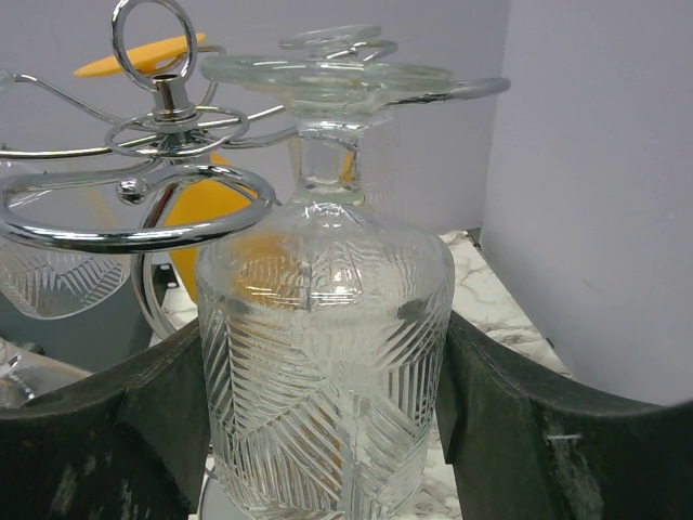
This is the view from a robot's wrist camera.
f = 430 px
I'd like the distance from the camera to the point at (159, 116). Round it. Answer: The point at (159, 116) sits about 0.17 meters away.
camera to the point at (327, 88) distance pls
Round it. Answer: It's about 0.09 meters away.
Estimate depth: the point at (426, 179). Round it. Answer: That's 0.65 meters.
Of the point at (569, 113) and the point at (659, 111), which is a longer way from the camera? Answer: The point at (569, 113).
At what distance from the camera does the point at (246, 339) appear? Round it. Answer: 0.10 meters or so.
